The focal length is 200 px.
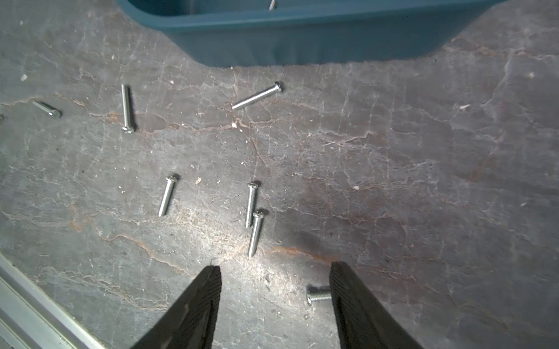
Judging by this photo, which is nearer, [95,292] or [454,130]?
[454,130]

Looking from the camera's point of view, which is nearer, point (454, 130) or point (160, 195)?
point (454, 130)

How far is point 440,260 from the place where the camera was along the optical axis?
5.58 inches

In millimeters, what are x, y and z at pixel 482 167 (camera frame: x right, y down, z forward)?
(151, -1, 142)

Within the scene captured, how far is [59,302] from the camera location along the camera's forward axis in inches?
7.19

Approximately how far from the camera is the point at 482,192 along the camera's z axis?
0.14m

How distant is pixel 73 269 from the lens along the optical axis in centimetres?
18.3

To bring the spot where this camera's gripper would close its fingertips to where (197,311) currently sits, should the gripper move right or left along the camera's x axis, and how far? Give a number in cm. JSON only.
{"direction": "left", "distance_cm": 2.9}

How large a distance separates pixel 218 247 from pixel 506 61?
10.16 inches

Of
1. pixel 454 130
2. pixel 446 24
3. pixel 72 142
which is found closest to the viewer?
pixel 446 24

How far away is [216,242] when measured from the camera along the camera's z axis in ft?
0.54

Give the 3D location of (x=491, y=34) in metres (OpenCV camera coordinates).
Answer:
(0.163, -0.094, 0.146)

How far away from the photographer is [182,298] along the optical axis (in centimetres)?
7.1

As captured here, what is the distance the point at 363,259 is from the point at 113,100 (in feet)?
0.86

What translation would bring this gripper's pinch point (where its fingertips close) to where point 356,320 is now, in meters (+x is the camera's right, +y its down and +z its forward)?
(0.028, -0.001, -0.026)

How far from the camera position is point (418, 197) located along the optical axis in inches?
5.76

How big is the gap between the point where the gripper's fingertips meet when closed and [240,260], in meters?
0.08

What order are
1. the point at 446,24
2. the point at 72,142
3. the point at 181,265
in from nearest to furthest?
the point at 446,24 → the point at 181,265 → the point at 72,142

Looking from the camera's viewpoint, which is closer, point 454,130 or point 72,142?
point 454,130

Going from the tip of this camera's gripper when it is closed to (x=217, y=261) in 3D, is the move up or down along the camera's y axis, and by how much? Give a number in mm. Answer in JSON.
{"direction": "down", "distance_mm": 22}

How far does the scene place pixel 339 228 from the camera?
0.15 metres

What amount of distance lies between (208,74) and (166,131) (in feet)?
0.20

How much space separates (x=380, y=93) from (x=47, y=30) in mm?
340

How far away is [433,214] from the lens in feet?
0.47

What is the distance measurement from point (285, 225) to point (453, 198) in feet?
0.41

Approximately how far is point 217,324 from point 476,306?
0.631 feet

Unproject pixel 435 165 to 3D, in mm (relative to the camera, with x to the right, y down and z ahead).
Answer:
(120, -2, 146)
